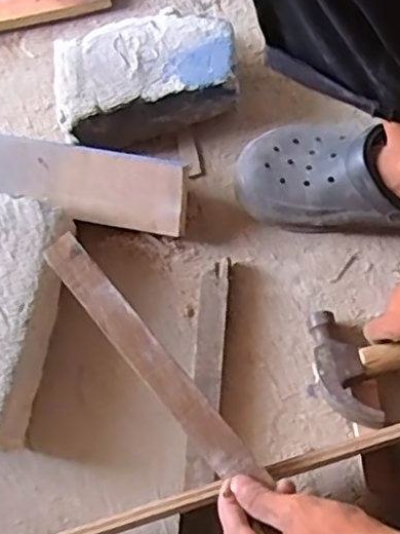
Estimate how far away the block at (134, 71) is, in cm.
74.7
